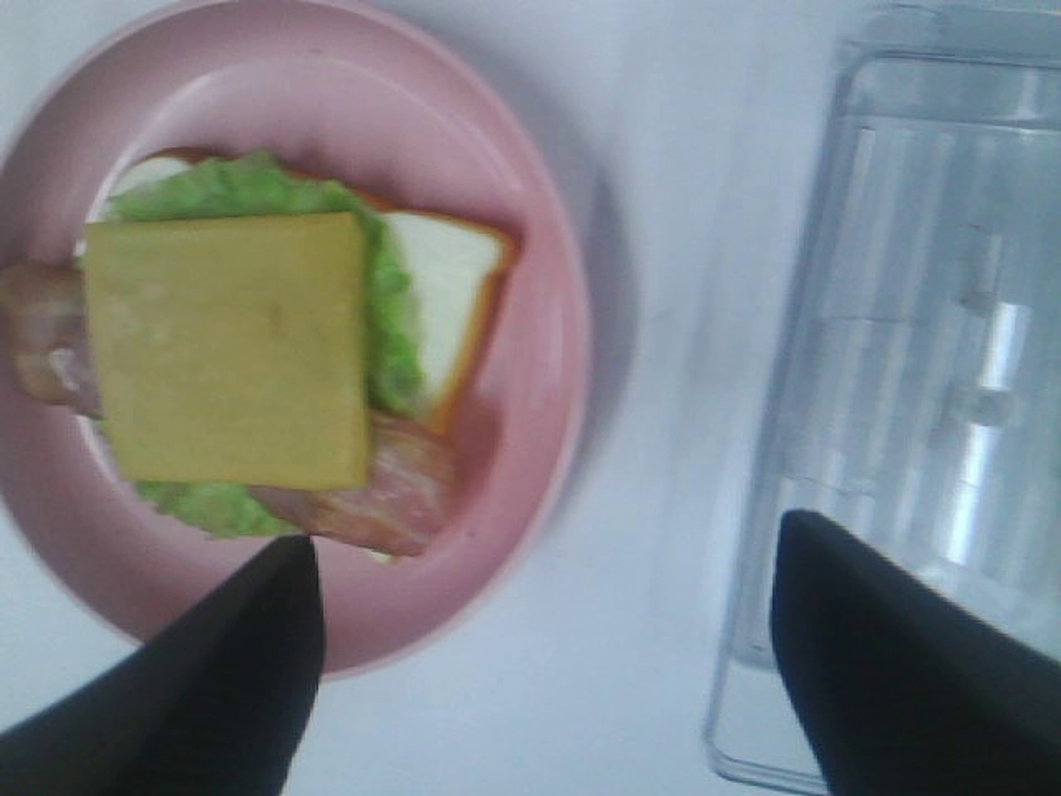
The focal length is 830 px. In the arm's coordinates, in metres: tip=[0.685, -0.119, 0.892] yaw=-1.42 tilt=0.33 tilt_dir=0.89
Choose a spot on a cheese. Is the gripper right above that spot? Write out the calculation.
Cheese: pixel (226, 324)
Going straight down, the gripper lands at: (624, 416)
Gap right in the picture ~ -0.114 m
Gap up in the picture ~ 0.027 m
Picture right, in the arm's axes = (cos(yaw), sin(yaw)) = (cos(-1.42), sin(-1.42)) = (0.150, -0.989)
Picture up, in the arm's axes = (-sin(yaw), cos(yaw)) = (0.989, 0.150)
Move = gap right * picture right + gap up * picture up = -0.114 * (0.150, -0.989) + 0.027 * (0.989, 0.150) = (0.010, 0.117) m
New position = tip + move = (0.685, -0.119) + (0.010, 0.117) = (0.695, -0.002) m
Distance to move = sqrt(0.010**2 + 0.117**2) = 0.117 m
Lined up (within 0.02 m)? 0.117 >= 0.02, so no
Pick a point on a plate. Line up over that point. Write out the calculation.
Plate: pixel (337, 87)
Going straight down, the gripper lands at: (624, 416)
Gap right in the picture ~ -0.087 m
Gap up in the picture ~ 0.098 m
Picture right, in the arm's axes = (cos(yaw), sin(yaw)) = (cos(-1.42), sin(-1.42)) = (0.150, -0.989)
Picture up, in the arm's axes = (-sin(yaw), cos(yaw)) = (0.989, 0.150)
Move = gap right * picture right + gap up * picture up = -0.087 * (0.150, -0.989) + 0.098 * (0.989, 0.150) = (0.084, 0.101) m
New position = tip + move = (0.685, -0.119) + (0.084, 0.101) = (0.769, -0.018) m
Distance to move = sqrt(0.084**2 + 0.101**2) = 0.131 m
Lined up before moving (within 0.02 m)? 0.131 >= 0.02, so no
